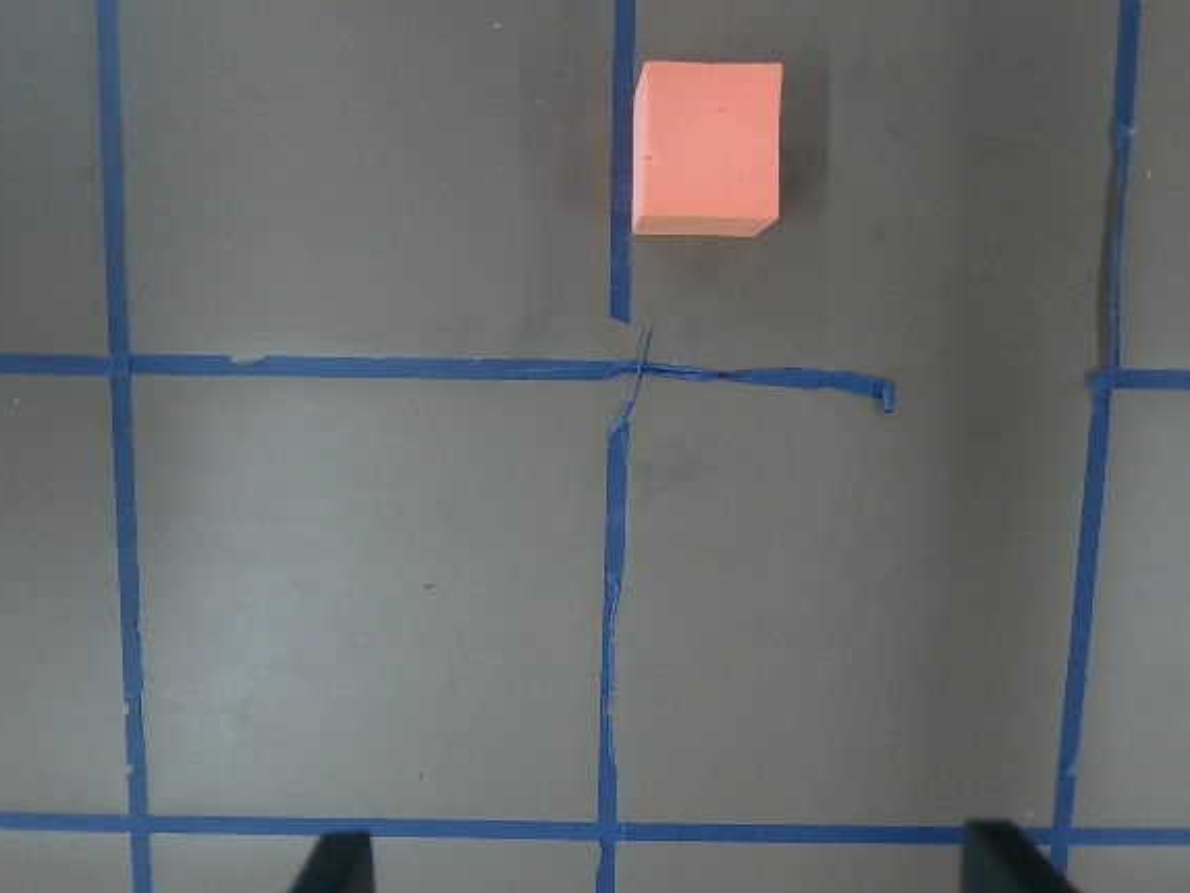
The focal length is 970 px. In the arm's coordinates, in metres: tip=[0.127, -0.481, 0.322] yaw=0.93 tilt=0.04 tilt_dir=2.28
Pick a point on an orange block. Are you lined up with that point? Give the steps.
Orange block: at (707, 115)
Where the gripper would land: (614, 572)
Gap right in the image ~ 0.041 m
Gap up in the image ~ 0.200 m
Image right, in the arm's axes = (cos(yaw), sin(yaw)) = (cos(0.93), sin(0.93)) = (0.598, 0.802)
Image up, in the arm's axes = (-sin(yaw), cos(yaw)) = (-0.802, 0.598)
Move = gap right * image right + gap up * image up = 0.041 * (0.598, 0.802) + 0.200 * (-0.802, 0.598) = (-0.136, 0.152) m
New position = tip + move = (0.127, -0.481) + (-0.136, 0.152) = (-0.009, -0.329) m
Length of the move = sqrt((-0.136)**2 + 0.152**2) = 0.204 m
Lined up (within 0.02 m)? 0.204 >= 0.02, so no
